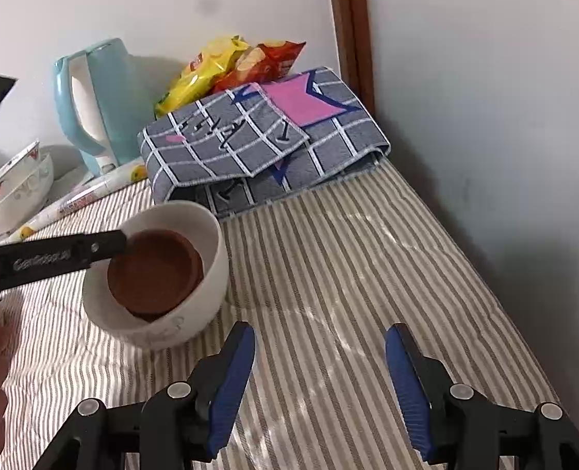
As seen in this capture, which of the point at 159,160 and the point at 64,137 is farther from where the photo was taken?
the point at 64,137

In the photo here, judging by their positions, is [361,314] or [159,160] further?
[159,160]

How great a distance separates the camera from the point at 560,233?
0.230 metres

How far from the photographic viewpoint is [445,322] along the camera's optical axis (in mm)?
199

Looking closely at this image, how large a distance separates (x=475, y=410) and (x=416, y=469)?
0.124m

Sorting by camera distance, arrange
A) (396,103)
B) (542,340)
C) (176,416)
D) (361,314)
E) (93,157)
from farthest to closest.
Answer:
(396,103) → (93,157) → (542,340) → (361,314) → (176,416)

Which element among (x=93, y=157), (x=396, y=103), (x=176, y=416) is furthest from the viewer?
(x=396, y=103)

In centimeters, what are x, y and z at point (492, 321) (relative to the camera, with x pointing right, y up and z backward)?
(14.7, -6.3, -19.1)

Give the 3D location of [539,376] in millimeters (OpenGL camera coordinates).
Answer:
(171, -98, -152)

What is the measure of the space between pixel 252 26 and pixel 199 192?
37.1 cm

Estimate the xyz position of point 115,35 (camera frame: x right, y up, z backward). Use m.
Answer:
(-0.322, 0.357, -0.423)

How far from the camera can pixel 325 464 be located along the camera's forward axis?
0.498 feet

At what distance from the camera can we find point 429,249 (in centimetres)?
25.0

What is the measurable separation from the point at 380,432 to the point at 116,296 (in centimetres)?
20.2

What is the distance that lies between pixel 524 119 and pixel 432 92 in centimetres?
17.3

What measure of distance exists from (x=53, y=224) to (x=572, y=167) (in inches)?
26.19

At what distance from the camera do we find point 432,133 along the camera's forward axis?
0.428 m

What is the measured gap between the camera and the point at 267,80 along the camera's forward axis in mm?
396

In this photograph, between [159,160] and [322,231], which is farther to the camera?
[159,160]

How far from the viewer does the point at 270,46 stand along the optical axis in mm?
399

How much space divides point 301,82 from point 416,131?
0.716ft

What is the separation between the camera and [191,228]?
0.824 ft

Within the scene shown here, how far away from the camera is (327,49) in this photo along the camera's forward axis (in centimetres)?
54.7
